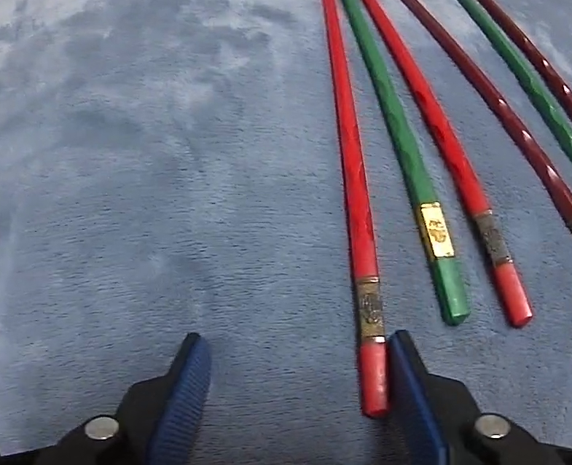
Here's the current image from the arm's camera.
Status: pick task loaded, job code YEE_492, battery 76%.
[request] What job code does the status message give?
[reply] The job code is YEE_492.
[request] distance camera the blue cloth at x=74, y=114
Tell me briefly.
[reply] From where the picture was taken, the blue cloth at x=74, y=114 is about 0.153 m away.
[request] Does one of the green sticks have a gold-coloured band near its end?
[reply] Yes, one of the green sticks has a gold-coloured band near its end.
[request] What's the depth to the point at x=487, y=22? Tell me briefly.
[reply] The point at x=487, y=22 is at a depth of 0.202 m.
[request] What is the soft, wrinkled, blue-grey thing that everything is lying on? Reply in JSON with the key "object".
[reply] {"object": "cloth"}
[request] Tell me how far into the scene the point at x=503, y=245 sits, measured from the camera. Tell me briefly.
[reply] The distance between the lens and the point at x=503, y=245 is 0.137 m.
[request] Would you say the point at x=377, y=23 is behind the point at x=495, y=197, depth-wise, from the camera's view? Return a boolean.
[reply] True
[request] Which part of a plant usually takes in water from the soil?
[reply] A plant's roots usually take in water from the soil.
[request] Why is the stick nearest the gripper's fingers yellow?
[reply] It isn't yellow; it's red.
